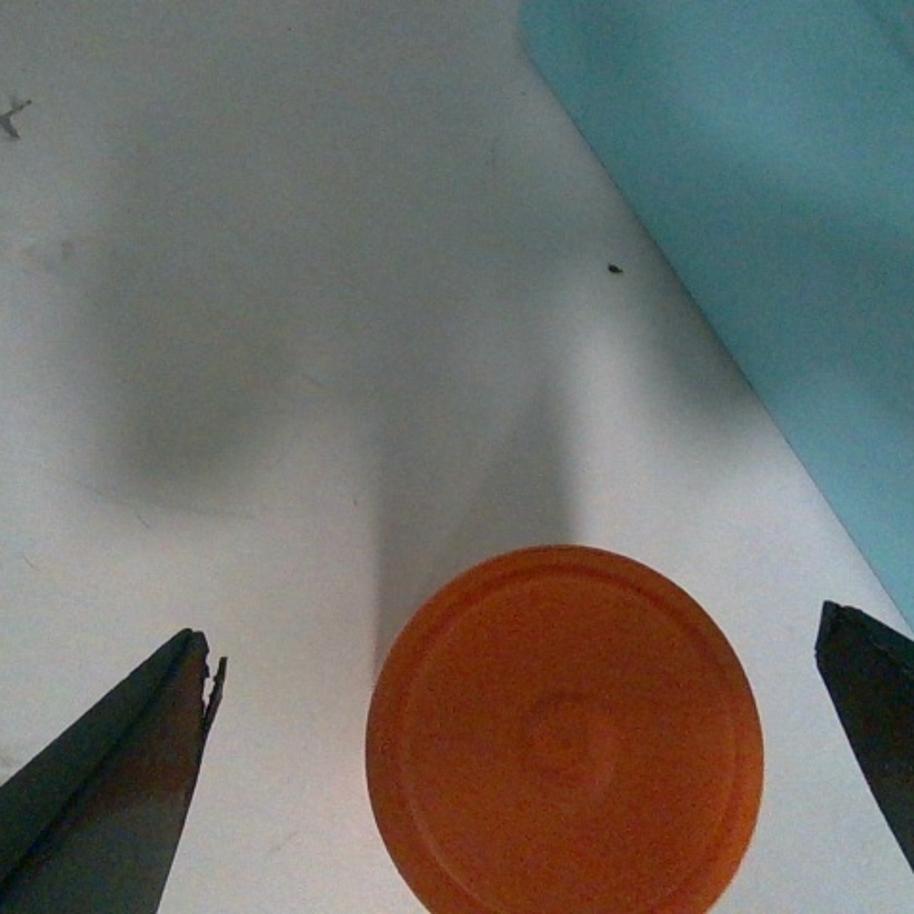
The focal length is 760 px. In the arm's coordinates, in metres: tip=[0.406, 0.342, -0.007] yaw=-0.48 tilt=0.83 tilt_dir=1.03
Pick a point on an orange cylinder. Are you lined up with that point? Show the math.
Orange cylinder: pixel (564, 728)
Where the gripper would land if it went straight down: (481, 636)
Offset right in the picture ≈ 0.008 m
Offset up in the picture ≈ -0.011 m
Picture right, in the arm's axes = (cos(yaw), sin(yaw)) = (cos(-0.48), sin(-0.48)) = (0.887, -0.462)
Picture up, in the arm's axes = (-sin(yaw), cos(yaw)) = (0.462, 0.887)
Move = offset right × picture right + offset up × picture up = 0.008 × (0.887, -0.462) + (-0.011) × (0.462, 0.887) = (0.002, -0.013) m
Goal = tip + move = (0.406, 0.342) + (0.002, -0.013) = (0.408, 0.329) m
Distance to move = √(0.002² + (-0.013)²) = 0.013 m
Lined up (within 0.02 m)? 0.013 < 0.02, so yes
